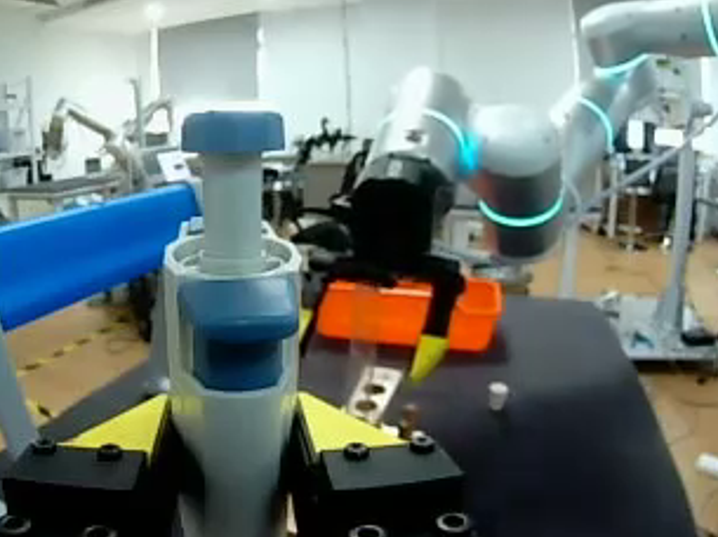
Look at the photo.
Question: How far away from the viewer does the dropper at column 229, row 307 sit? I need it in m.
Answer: Depth: 0.09 meters.

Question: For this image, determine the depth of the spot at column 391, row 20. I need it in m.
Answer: About 5.09 meters.

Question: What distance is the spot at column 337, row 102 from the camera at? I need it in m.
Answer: I'd say 5.49 meters.

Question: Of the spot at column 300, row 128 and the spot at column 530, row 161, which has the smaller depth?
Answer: Looks like the spot at column 530, row 161.

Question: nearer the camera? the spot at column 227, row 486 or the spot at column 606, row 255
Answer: The nearer one is the spot at column 227, row 486.

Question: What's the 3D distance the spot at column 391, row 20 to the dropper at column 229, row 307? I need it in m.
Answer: About 5.71 meters apart.

